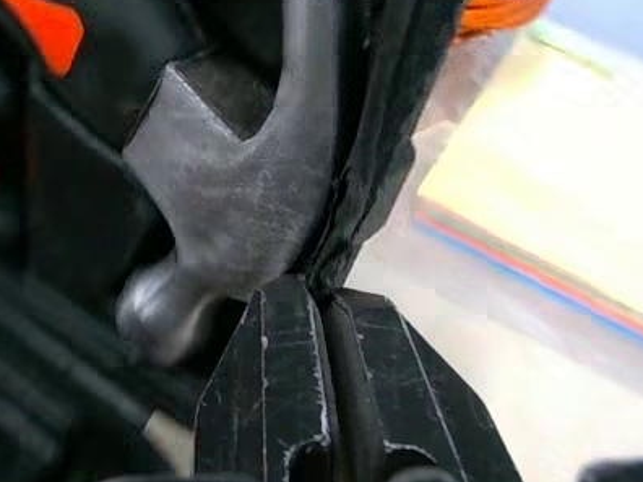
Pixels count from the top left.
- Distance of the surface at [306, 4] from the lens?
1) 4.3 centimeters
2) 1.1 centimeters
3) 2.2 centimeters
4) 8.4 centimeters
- 4
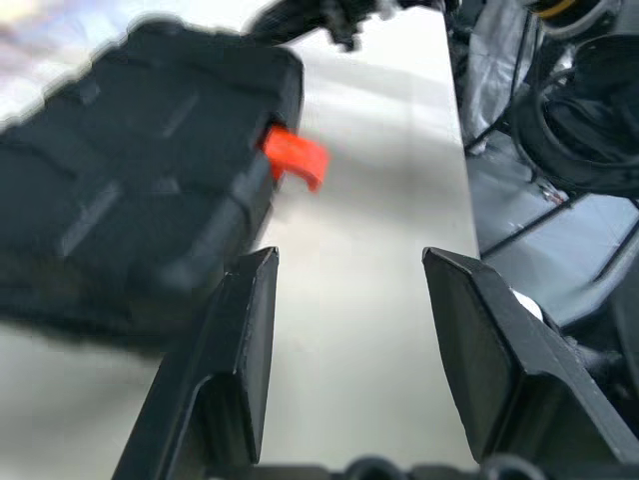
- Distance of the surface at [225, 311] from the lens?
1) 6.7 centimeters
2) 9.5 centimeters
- 1
